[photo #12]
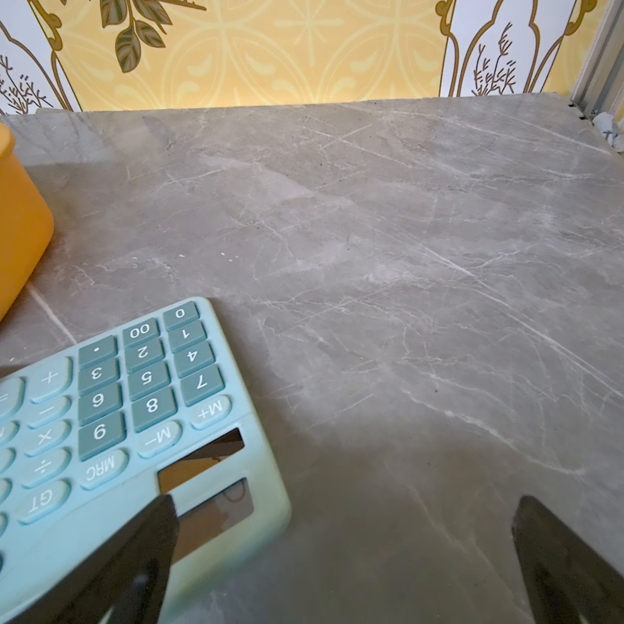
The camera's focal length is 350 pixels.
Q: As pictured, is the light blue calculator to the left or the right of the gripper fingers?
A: left
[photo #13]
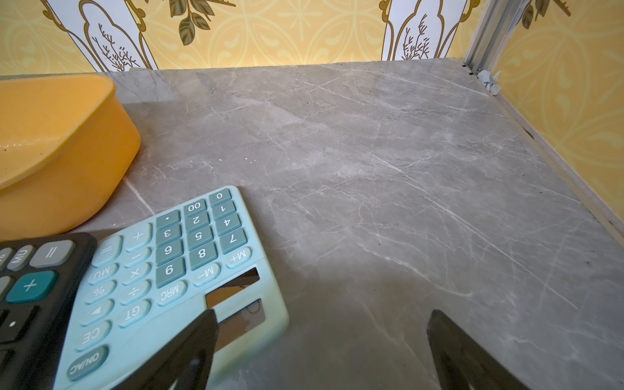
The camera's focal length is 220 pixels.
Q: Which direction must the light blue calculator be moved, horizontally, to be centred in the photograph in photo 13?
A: right
